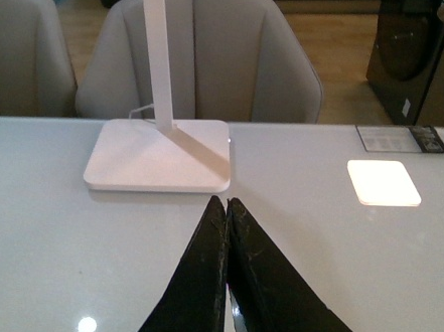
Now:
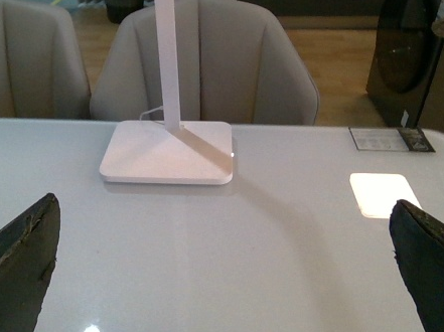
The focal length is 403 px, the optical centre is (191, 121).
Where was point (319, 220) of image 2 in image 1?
[325, 232]
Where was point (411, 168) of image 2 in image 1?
[424, 171]
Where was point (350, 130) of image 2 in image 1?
[357, 128]
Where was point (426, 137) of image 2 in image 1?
[440, 136]
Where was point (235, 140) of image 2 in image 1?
[232, 140]
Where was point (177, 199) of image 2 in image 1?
[169, 208]
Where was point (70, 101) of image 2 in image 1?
[55, 95]
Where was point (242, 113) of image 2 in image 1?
[239, 107]
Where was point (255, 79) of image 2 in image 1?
[253, 72]
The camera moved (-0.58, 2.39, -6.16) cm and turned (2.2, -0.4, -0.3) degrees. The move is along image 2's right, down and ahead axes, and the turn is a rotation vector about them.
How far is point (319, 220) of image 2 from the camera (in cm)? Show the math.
Match in image 1: (325, 232)
Lens distortion: small
Without the rotation = (325, 232) rotated by (-2.2, 0.4, 0.3) degrees = (329, 250)
Disparity in y = 250 - 220 = 30 px
Pixels from centre = 250 - 121 = 129 px
Depth = (focal length · move down - pixels from centre · move ahead) / disparity = (403 · 2.39 - 129 · (-6.16)) / 30 = (963.17 - (-794.64)) / 30 = 1757.81 / 30 = 58.6 cm
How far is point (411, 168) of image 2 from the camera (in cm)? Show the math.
Match in image 1: (424, 171)
Lens distortion: small
Without the rotation = (424, 171) rotated by (-2.2, 0.4, 0.3) degrees = (429, 188)
Disparity in y = 188 - 168 = 20 px
Pixels from centre = 188 - 121 = 67 px
Depth = (focal length · move down - pixels from centre · move ahead) / disparity = (403 · 2.39 - 67 · (-6.16)) / 20 = (963.17 - (-412.72)) / 20 = 1375.89 / 20 = 68.8 cm
